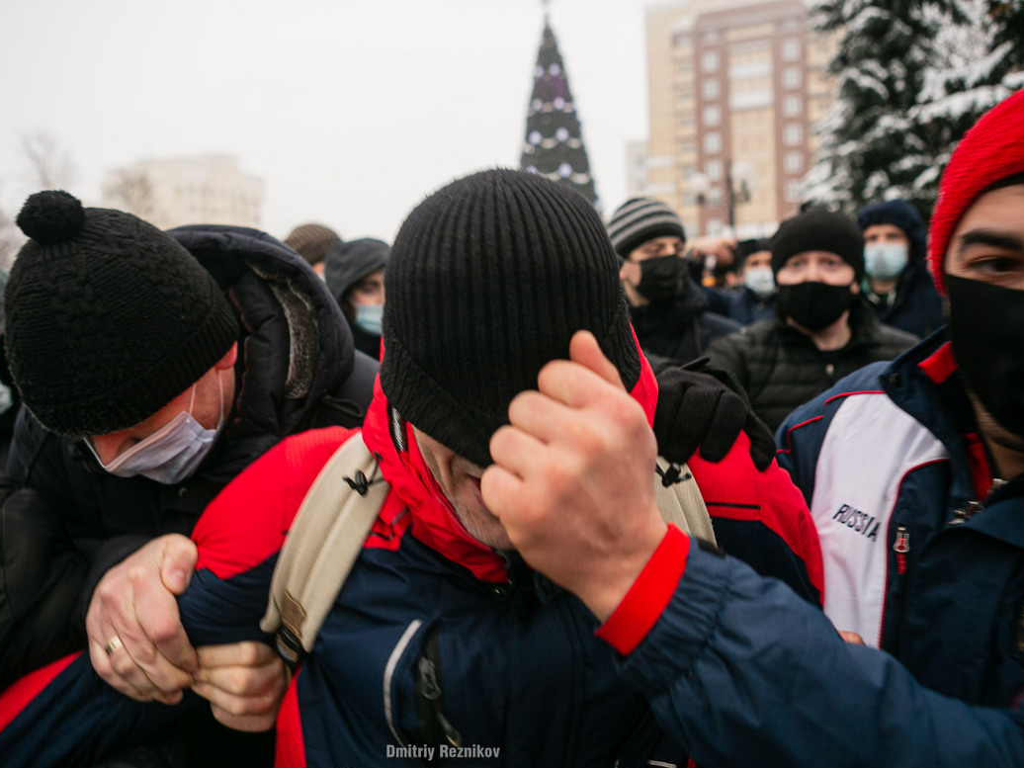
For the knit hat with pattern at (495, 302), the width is 8.9 inches.
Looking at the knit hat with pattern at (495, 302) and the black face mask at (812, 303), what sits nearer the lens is the knit hat with pattern.
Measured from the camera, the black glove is 30.3 inches away.
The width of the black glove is 3.9 inches.
